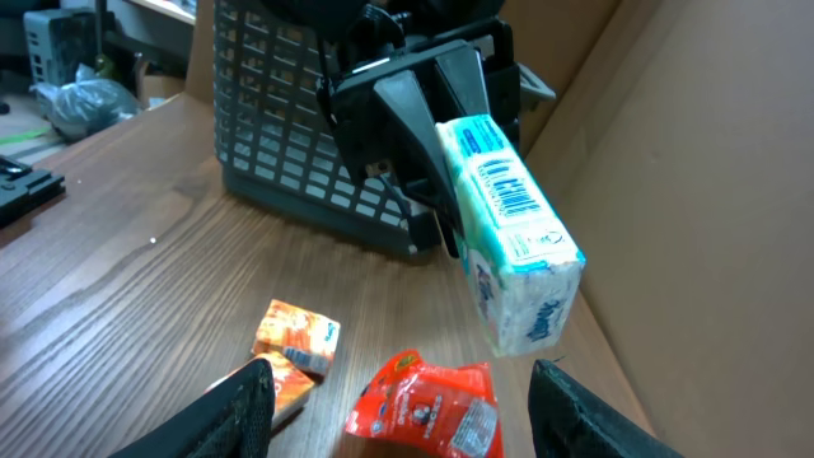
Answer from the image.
Q1. Relative to the barcode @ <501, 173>, is the orange packet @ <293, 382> on the left or the right in the image?
A1. Left

Q2. Should the barcode go down or up in the frame in order to reach the orange packet?
A2. Down

Q3. Is the orange packet on the right-hand or left-hand side of the snack bag @ <425, 407> in this picture?
A3. Left

Q4. To be at the barcode, must the orange packet go farther from the camera or closer to it?
A4. Closer

Q5. In the direction the gripper is pointing, would moving 10 cm take the fingertips beyond the snack bag @ <425, 407>?
A5. No

